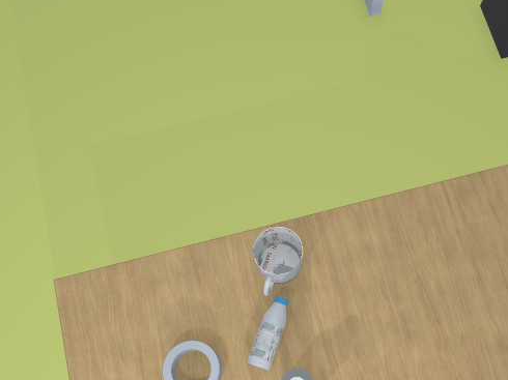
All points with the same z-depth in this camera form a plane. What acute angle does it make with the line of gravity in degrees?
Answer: Around 71 degrees.
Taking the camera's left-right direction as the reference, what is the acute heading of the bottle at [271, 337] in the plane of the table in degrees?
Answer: Around 70 degrees.
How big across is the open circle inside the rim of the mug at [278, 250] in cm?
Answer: Around 9.0 cm.
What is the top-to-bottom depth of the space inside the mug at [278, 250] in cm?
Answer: Around 12.1 cm.
